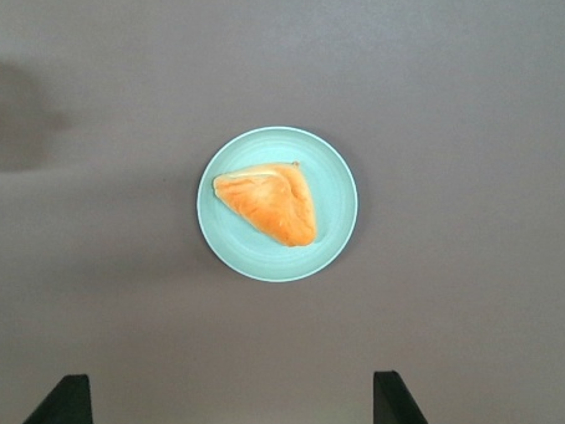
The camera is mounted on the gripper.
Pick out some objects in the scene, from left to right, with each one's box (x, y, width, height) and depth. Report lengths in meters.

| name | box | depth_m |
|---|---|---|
| light green plate | [197, 127, 160, 155] | 0.617 |
| bread slice | [213, 162, 104, 84] | 0.571 |

